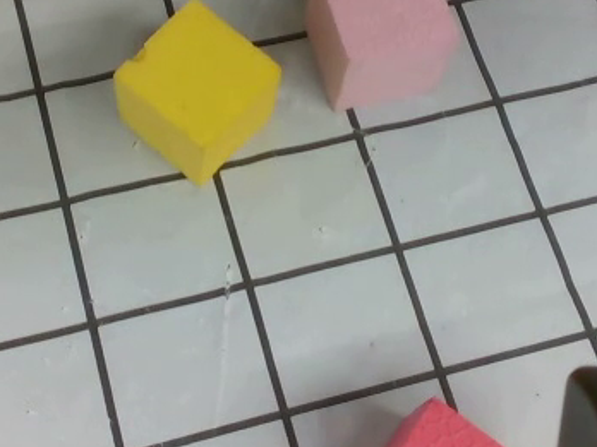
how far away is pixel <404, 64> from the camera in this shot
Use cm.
31.8 centimeters
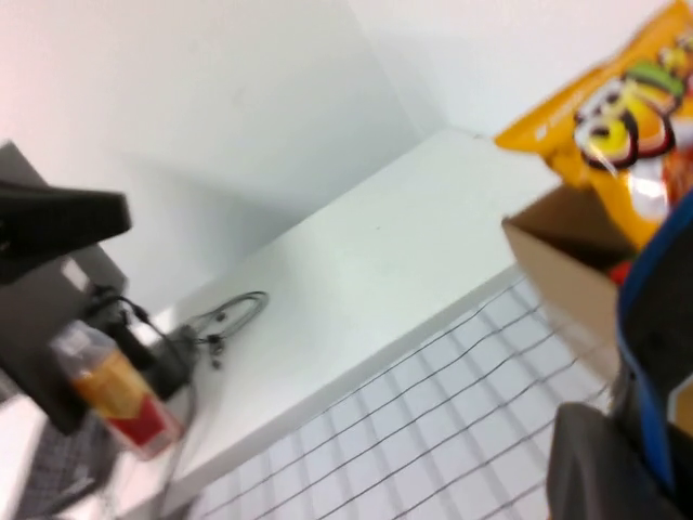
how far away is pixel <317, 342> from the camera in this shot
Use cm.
84.3 centimeters
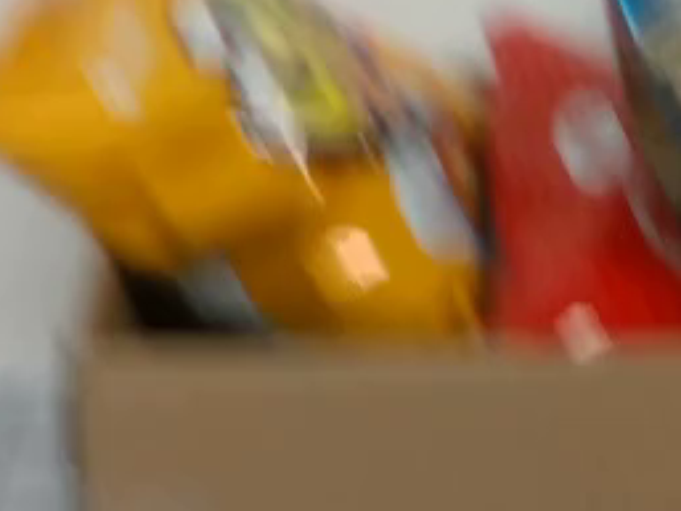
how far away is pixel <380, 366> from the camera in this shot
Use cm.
41.8 centimeters
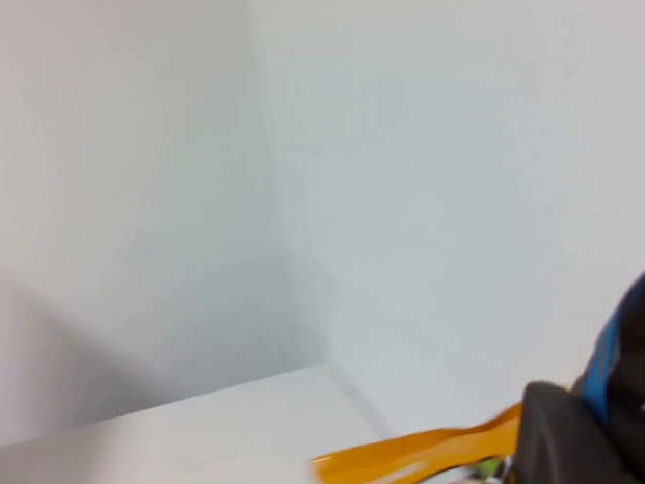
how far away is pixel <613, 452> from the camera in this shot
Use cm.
9.0 centimeters
